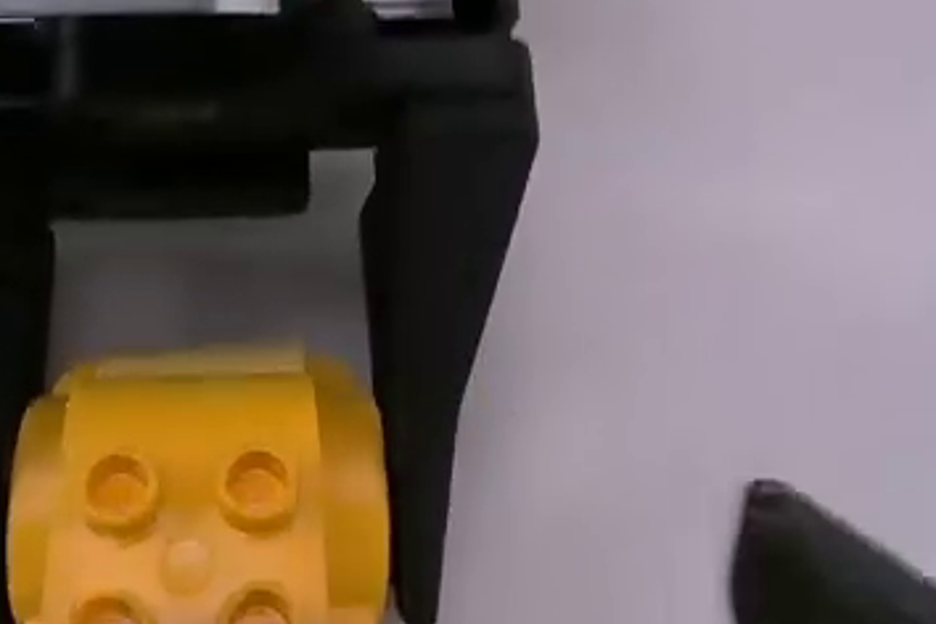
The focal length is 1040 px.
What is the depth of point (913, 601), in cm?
6.9
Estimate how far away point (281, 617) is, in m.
0.118
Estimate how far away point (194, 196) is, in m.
0.198
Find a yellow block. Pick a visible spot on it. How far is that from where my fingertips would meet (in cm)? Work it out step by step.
Where the fingertips would meet: pixel (341, 545), depth ~ 9.5 cm
Yellow block: pixel (199, 524), depth ~ 12.4 cm
Ahead = object depth - fingertip depth = 12.4 - 9.5 = 2.9 cm
Right of the fingertips ~ -1.7 cm
Down from the fingertips ~ 0.8 cm
Total distance = sqrt(ahead**2 + right**2 + down**2) = sqrt(2.9**2 + (-1.7)**2 + 0.8**2) = 3.5 cm
